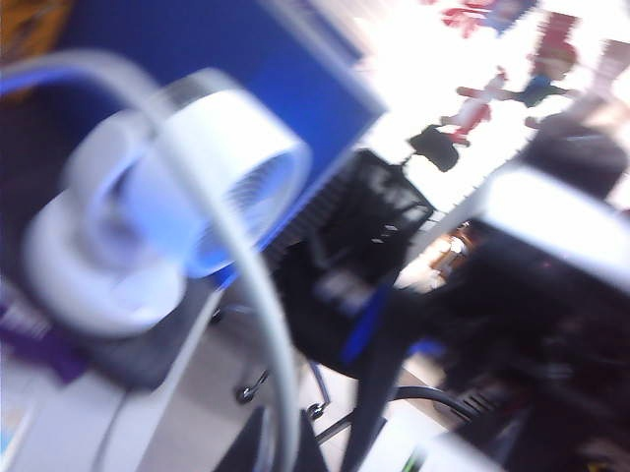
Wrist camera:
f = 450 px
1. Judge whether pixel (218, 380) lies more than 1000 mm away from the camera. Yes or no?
Yes.
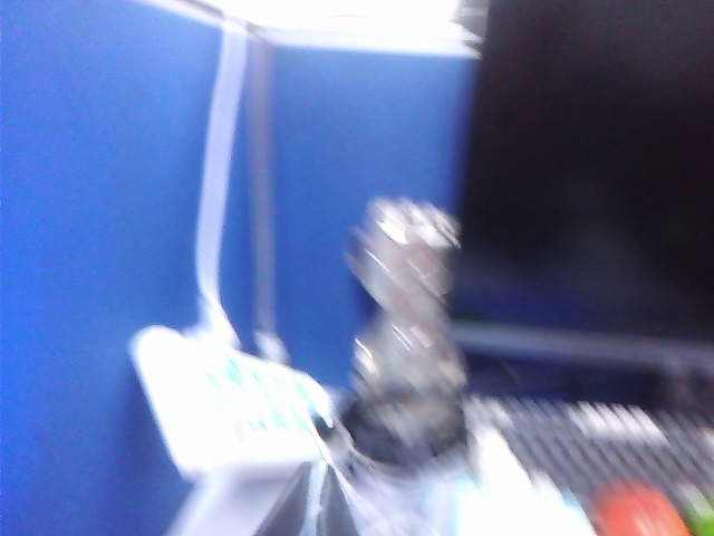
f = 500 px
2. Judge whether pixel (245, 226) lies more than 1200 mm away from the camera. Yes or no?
No.
